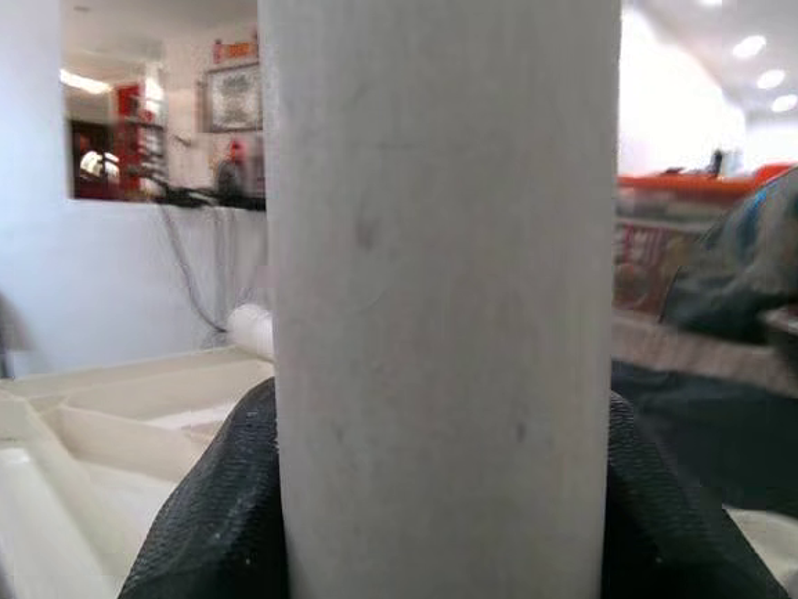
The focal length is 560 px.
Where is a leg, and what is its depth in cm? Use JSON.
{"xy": [437, 334], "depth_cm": 5.3}
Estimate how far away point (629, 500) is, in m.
0.060
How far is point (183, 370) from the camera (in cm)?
50.2
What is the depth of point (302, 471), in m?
0.057
